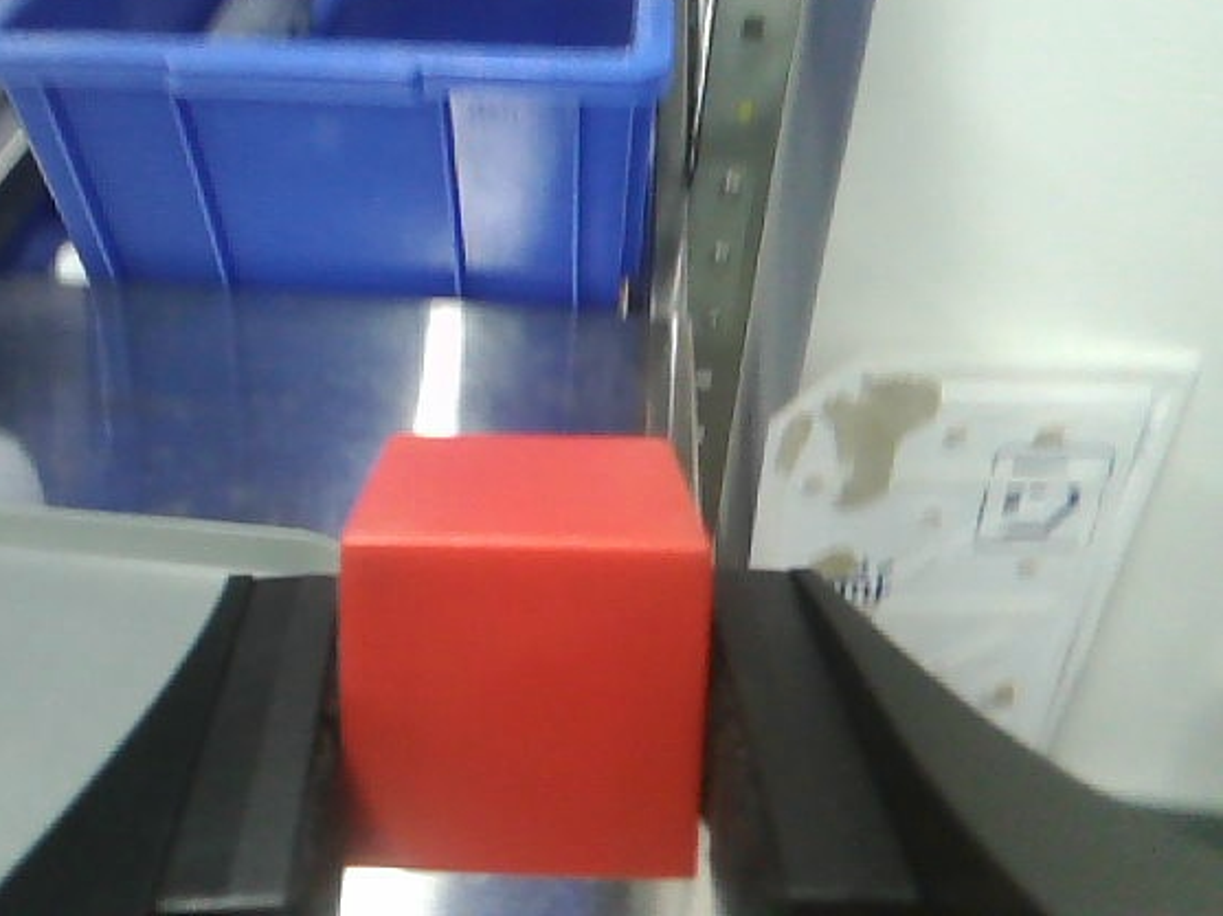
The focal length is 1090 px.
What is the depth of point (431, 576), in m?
0.096
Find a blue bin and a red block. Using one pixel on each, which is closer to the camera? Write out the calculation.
Blue bin: pixel (444, 137), depth ≈ 53.5 cm
Red block: pixel (528, 574), depth ≈ 9.6 cm
Depths: 9.6 < 53.5
Closer to the camera: red block
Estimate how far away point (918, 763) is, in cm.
7.6
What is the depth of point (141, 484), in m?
0.477
